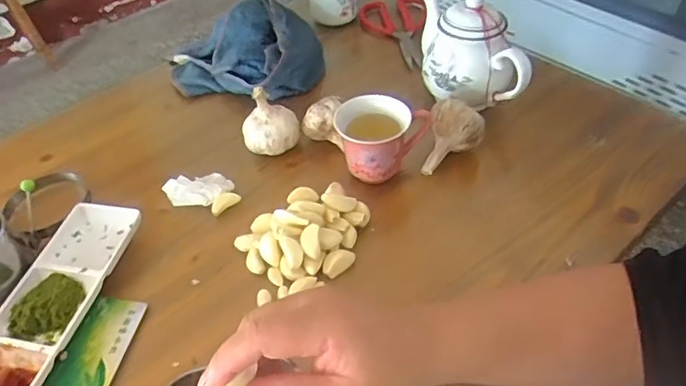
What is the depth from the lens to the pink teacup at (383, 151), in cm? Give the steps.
Opposite edges: (333, 125), (430, 125)
Actual size across the view ≈ 9.6 cm
Size in pixels = 430 - 333 = 97 px
Focal length ≈ 540 px
Distance = focal length * actual size / size in pixels = 540 * 9.6 / 97 = 53.4 cm
